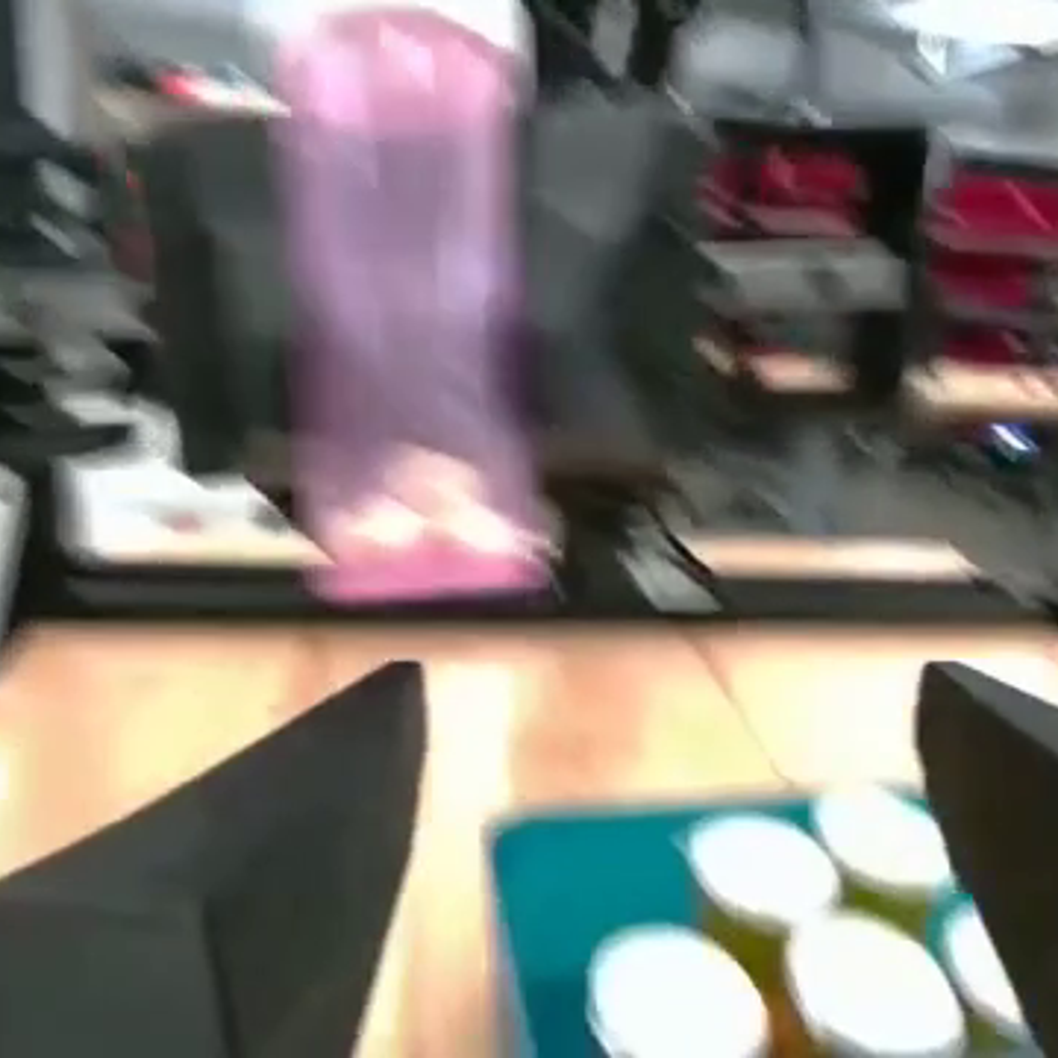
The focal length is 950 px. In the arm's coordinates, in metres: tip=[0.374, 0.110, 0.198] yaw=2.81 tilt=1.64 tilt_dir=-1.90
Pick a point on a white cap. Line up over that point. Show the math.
White cap: at (674, 1009)
Going straight down, the gripper lands: below the image
Error right in the image ~ 0.023 m
Error up in the image ~ 0.105 m
Image right, in the arm's axes = (cos(yaw), sin(yaw)) = (cos(2.81), sin(2.81)) = (-0.946, 0.326)
Image up, in the arm's axes = (-sin(yaw), cos(yaw)) = (-0.326, -0.946)
Move = error right * image right + error up * image up = 0.023 * (-0.946, 0.326) + 0.105 * (-0.326, -0.946) = (-0.056, -0.092) m
New position = tip + move = (0.374, 0.110) + (-0.056, -0.092) = (0.318, 0.018) m
Length of the move = sqrt((-0.056)**2 + (-0.092)**2) = 0.108 m
Already lined up (within 0.02 m)? 0.108 >= 0.02, so no
